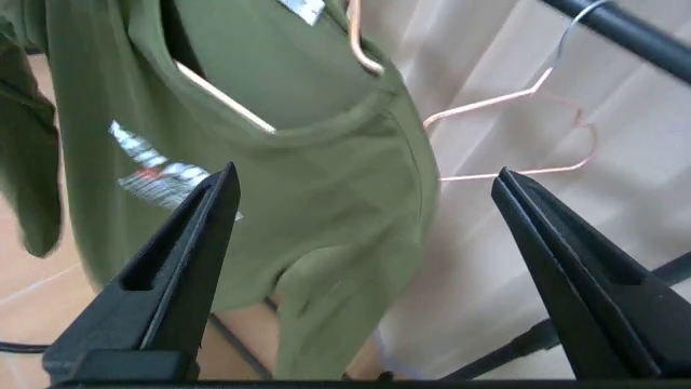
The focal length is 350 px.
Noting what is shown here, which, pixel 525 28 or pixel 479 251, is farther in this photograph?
pixel 479 251

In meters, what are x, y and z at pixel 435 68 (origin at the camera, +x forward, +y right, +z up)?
(0.615, 0.158, 0.229)

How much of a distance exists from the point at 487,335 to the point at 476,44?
0.68 m

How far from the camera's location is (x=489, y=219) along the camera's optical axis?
0.70 metres

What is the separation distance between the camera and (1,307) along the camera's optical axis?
0.89 metres

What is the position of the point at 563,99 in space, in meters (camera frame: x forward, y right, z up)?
(0.539, 0.338, 0.154)

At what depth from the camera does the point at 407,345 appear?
1.10m

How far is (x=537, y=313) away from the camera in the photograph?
0.76 meters

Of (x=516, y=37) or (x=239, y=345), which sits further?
(x=239, y=345)

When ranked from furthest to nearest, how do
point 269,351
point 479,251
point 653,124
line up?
point 269,351
point 479,251
point 653,124

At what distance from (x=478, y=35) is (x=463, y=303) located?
615mm

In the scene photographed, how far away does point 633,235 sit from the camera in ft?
1.86

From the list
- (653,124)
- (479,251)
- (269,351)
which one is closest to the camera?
(653,124)

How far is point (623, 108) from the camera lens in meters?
0.49

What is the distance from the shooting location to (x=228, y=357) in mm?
992

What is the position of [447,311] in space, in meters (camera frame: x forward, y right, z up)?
(0.915, 0.265, -0.297)

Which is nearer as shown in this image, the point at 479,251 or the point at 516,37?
the point at 516,37

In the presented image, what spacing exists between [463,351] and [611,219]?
0.55 metres

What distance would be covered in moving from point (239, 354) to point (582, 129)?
39.01 inches

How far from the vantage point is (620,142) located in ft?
1.67

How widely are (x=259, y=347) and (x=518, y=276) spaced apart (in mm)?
740

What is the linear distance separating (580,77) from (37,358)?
1.30 meters

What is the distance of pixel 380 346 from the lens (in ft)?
3.83
